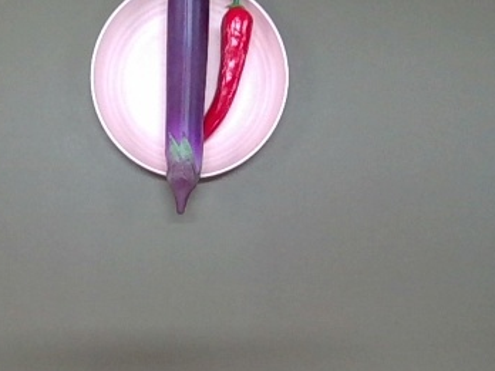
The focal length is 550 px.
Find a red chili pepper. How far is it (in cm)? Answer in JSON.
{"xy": [238, 19], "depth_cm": 53.8}
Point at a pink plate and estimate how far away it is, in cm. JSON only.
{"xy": [130, 51], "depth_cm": 56.0}
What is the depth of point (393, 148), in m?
0.578
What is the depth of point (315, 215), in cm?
58.5
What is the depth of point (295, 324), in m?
0.595
